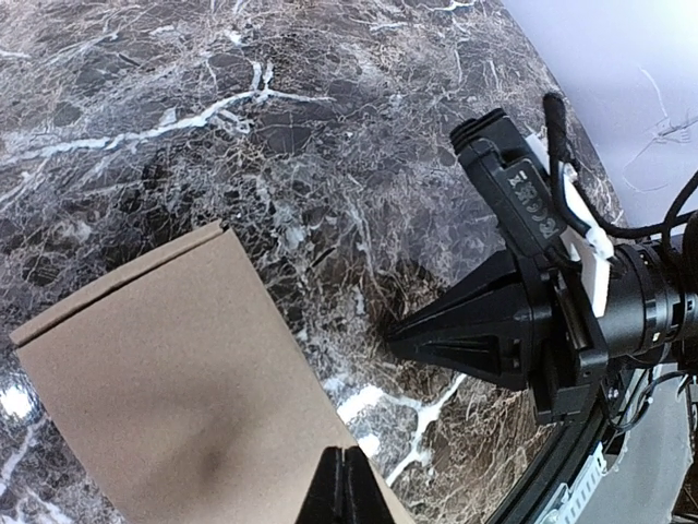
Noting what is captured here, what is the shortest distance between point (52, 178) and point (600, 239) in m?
0.243

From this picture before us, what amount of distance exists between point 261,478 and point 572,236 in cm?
15.8

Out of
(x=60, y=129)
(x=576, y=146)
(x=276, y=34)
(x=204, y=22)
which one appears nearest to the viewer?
(x=60, y=129)

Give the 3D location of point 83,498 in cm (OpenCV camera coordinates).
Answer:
(-12.1, 11.1, 12.4)

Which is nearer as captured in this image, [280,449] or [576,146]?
[280,449]

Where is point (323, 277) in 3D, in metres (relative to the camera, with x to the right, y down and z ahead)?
(-0.009, 0.008, 0.199)

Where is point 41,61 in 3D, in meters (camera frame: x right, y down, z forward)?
(-0.173, -0.117, 0.147)

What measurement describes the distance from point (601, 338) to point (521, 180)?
0.073 m

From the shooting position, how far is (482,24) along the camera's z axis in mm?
337

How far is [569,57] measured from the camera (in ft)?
1.273

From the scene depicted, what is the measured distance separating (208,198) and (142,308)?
8.4 centimetres

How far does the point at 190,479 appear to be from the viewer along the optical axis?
0.106 meters

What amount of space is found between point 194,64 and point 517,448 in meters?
0.344

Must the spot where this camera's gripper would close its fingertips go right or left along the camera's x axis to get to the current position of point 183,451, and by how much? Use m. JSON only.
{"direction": "left", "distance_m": 0.055}

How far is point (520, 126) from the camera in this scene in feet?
1.040

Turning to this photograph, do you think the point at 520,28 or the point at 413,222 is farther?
the point at 520,28

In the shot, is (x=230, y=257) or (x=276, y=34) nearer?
(x=230, y=257)

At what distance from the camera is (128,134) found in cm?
16.6

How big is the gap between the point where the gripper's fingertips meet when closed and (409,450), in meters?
0.129

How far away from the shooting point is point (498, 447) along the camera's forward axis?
0.761 feet

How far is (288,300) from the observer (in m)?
0.189

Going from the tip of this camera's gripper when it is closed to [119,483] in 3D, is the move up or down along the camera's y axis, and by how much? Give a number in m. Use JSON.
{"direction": "down", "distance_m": 0.020}

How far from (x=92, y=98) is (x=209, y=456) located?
0.187 meters

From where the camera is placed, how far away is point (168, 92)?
0.180 metres

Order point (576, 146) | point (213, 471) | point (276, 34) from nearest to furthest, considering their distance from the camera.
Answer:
point (213, 471), point (276, 34), point (576, 146)

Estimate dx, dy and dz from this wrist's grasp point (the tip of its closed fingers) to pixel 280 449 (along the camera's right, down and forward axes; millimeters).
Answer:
(-24, 12, 30)

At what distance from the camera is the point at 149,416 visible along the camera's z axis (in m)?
0.106
